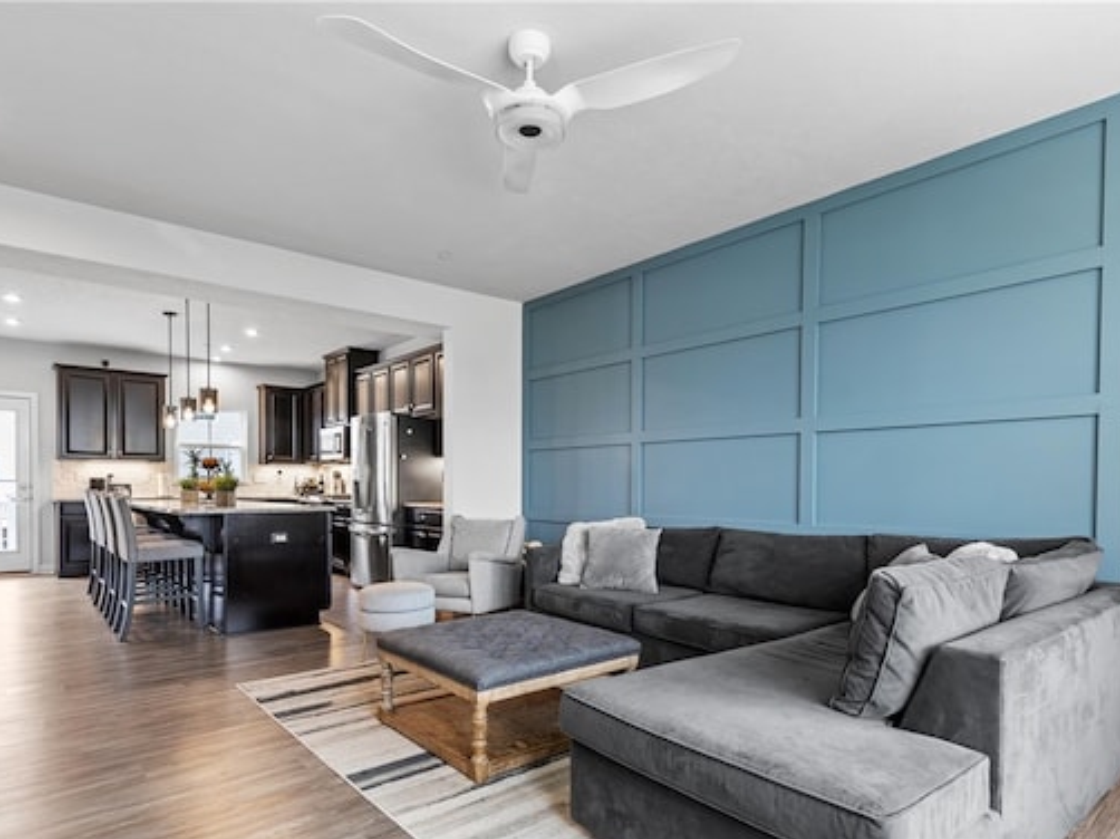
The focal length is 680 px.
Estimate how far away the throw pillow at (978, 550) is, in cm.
281.0
